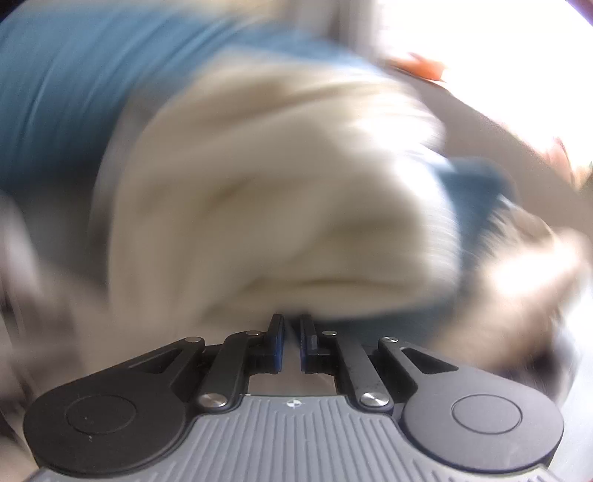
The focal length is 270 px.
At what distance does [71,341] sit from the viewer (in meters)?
0.172

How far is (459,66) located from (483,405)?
2.098m

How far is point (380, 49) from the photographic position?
1211mm

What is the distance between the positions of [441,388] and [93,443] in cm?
8.3

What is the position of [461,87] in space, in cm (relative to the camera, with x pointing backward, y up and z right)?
(-136.0, 112.3, 111.9)

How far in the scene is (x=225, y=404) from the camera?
0.056 m

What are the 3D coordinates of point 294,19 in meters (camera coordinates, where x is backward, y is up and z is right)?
(-0.933, 1.085, 0.001)

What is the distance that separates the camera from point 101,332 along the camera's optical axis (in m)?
0.179

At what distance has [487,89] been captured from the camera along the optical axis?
4.059 feet

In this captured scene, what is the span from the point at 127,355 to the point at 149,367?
143 millimetres

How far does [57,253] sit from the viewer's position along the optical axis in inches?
9.27

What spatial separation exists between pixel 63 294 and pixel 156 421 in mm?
227

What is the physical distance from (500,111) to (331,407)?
6.593 ft

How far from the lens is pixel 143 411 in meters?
0.051

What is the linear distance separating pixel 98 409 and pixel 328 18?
136.8 cm

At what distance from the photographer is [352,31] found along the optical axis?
2.949 feet

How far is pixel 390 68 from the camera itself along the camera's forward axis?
1.163 m

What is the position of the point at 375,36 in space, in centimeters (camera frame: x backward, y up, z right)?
(-97.1, 103.9, 38.7)
